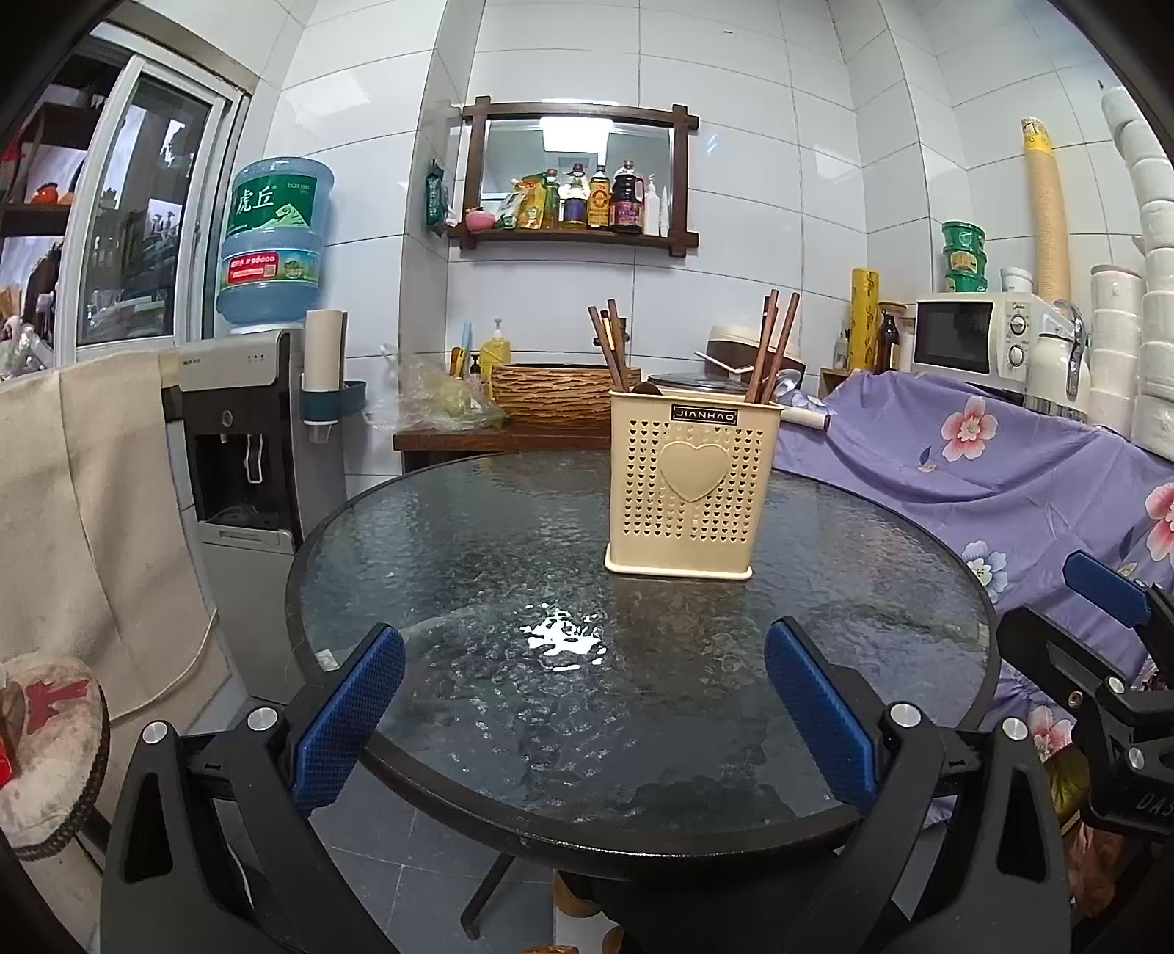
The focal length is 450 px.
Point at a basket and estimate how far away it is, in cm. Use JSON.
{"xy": [690, 459], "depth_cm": 35.2}
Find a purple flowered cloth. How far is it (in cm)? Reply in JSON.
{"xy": [960, 481], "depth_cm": 69.5}
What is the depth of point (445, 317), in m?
1.31
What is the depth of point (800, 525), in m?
0.52
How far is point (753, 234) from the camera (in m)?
1.26
